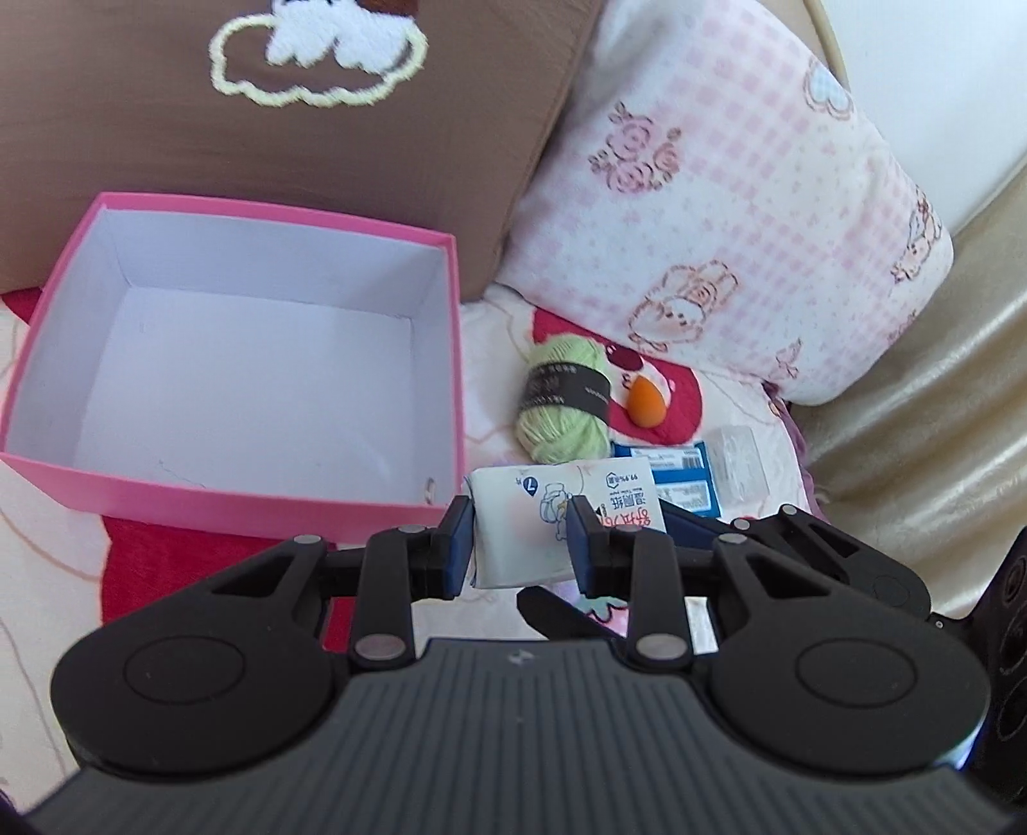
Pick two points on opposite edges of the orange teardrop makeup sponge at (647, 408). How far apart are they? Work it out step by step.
True span ≈ 5.3 cm
Opposite edges: (633, 380), (656, 426)
Span in pixels = √((656 − 633)² + (426 − 380)²) = 51 px
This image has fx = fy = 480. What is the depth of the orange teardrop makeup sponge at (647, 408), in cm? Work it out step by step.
Distance from the camera = focal length × true span / span in pixels = 480 × 5.3 / 51 = 49.9 cm
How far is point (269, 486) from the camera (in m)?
0.30
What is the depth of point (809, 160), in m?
0.35
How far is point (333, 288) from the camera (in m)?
0.37
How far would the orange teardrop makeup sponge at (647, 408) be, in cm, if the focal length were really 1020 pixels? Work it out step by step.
Distance from the camera = focal length × true span / span in pixels = 1020 × 5.3 / 51 = 106.0 cm
